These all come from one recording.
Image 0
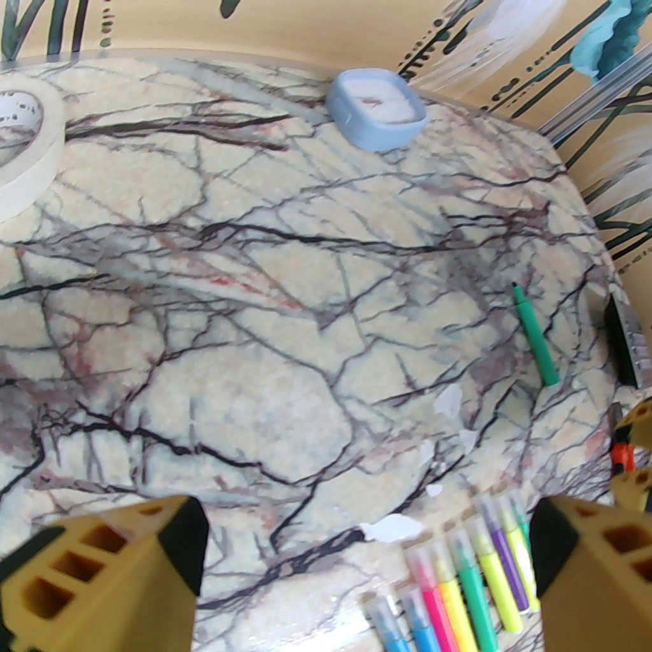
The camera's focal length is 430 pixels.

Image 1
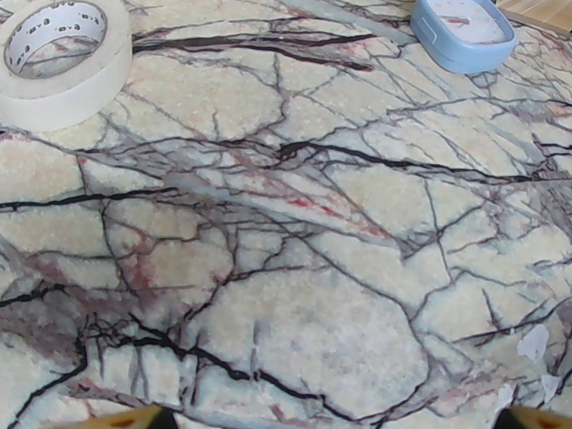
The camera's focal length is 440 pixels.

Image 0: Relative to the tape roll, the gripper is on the right.
